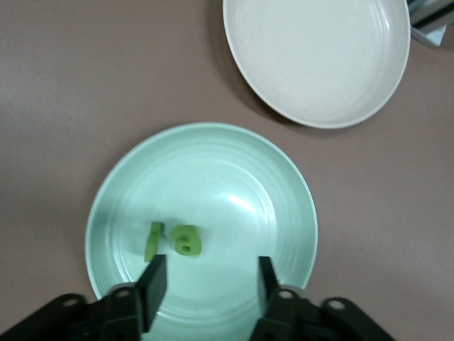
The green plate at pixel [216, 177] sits 11 cm from the gripper's fingertips.
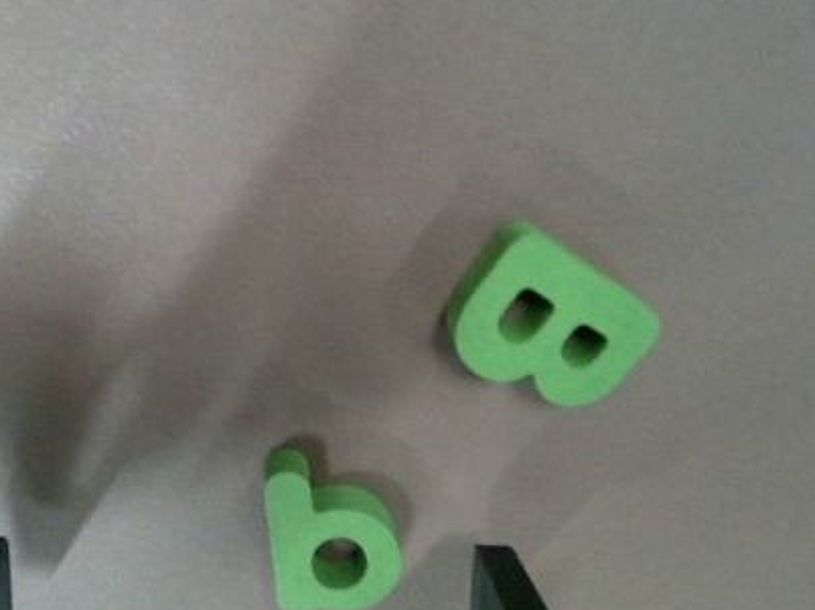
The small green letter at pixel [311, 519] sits 3 cm from the gripper's fingertips.
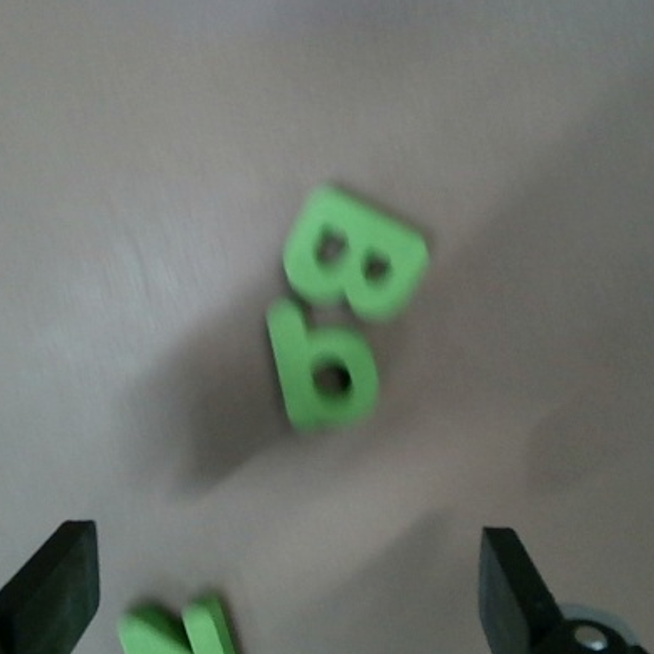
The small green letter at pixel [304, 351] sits 5 cm from the gripper's fingertips.
